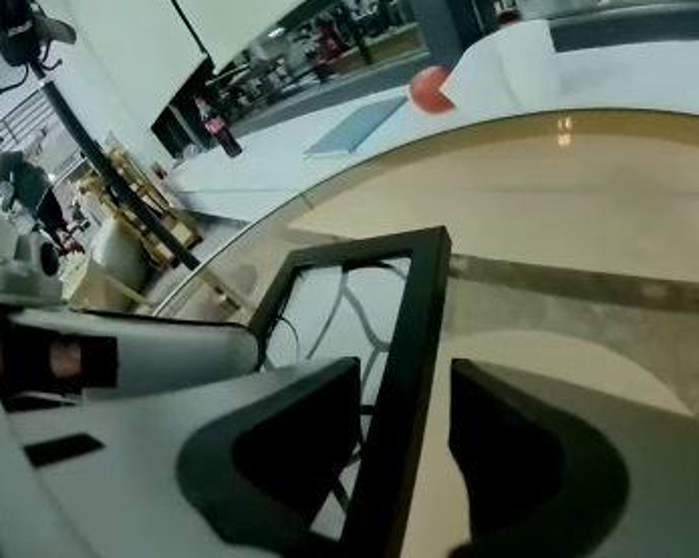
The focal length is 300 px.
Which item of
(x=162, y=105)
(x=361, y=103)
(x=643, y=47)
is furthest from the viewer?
(x=162, y=105)

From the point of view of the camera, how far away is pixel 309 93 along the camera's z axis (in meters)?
0.951

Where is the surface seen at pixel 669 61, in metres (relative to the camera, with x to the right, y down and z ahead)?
(0.443, -0.287, 0.206)

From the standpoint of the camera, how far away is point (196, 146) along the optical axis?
6.212 feet

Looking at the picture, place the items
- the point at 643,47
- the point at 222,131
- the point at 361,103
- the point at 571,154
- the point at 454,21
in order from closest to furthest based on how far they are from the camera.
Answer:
the point at 571,154, the point at 643,47, the point at 454,21, the point at 361,103, the point at 222,131

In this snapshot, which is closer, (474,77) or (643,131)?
(643,131)

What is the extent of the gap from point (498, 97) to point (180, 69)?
1369 mm

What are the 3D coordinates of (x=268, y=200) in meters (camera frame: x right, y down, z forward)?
(-0.268, -0.248, 0.976)

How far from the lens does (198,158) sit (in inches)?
70.59

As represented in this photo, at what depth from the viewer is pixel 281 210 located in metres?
0.323

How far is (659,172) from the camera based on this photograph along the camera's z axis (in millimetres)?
130

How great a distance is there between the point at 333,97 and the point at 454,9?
52.0 cm

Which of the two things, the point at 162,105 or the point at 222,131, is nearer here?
the point at 222,131

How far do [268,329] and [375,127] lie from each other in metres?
0.482

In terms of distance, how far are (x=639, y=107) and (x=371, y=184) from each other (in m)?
0.246

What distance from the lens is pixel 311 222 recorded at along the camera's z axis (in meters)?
0.315

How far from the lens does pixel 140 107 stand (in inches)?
72.52

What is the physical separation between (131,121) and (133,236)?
3.374 ft

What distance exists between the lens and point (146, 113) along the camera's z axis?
1858mm

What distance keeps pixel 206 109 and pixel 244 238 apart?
0.942 m

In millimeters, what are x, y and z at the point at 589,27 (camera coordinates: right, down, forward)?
(414, -434, 311)

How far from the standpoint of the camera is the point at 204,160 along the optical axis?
1.588 metres
